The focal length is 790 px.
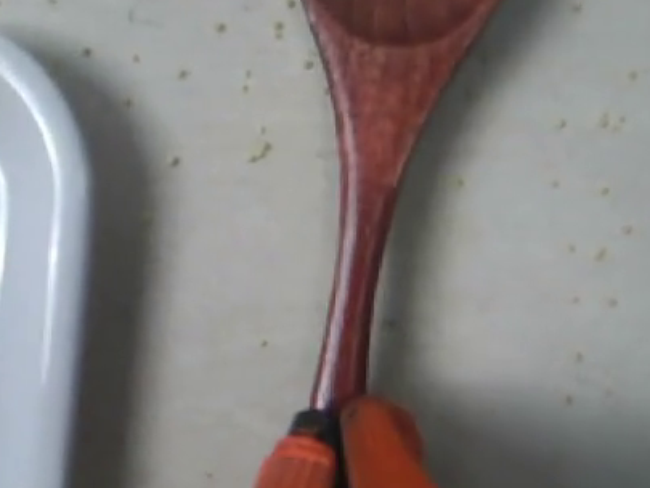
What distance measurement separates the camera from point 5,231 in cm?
13.7

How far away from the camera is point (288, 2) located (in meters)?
0.139

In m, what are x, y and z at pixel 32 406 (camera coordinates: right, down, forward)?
(-0.048, 0.027, 0.131)

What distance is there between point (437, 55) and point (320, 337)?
0.051 meters

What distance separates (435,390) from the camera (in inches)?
5.34

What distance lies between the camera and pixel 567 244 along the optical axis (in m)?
0.135

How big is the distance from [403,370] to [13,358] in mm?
66

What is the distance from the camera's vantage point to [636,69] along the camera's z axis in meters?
0.136

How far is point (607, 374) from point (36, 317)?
0.317 ft

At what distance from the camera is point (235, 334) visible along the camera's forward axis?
0.455ft

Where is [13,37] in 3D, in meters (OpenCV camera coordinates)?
(-0.055, -0.036, 0.142)

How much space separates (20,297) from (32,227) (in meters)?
0.012

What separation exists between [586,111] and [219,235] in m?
0.067

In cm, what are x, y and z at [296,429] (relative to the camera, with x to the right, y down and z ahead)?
(-0.4, 2.6, 10.8)

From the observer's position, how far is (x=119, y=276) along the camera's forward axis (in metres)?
0.140

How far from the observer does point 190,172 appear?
0.140 meters

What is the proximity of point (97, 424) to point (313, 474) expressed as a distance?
5.9cm

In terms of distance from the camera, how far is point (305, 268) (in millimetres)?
138
